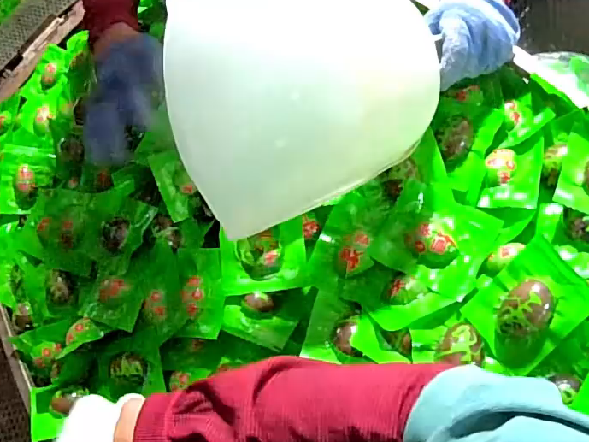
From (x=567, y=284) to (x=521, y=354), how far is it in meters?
0.069

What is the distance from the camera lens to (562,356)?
36.1cm

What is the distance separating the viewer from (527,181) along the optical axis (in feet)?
1.387

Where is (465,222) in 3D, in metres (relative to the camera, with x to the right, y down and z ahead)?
(0.145, 0.000, 0.431)

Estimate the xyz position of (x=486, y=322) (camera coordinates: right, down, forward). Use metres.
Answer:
(0.156, 0.081, 0.403)

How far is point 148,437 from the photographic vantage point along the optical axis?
12.31 inches

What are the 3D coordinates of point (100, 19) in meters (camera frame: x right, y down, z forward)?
(-0.224, -0.236, 0.545)

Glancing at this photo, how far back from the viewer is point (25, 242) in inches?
24.44

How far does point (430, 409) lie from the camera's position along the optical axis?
0.842 feet

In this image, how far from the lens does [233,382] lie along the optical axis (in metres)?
0.308

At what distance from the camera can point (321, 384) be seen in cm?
29.7

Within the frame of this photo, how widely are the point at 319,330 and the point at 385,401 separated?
15.6 cm

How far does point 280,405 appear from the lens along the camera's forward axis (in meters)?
0.296

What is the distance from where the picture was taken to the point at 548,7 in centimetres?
89.4
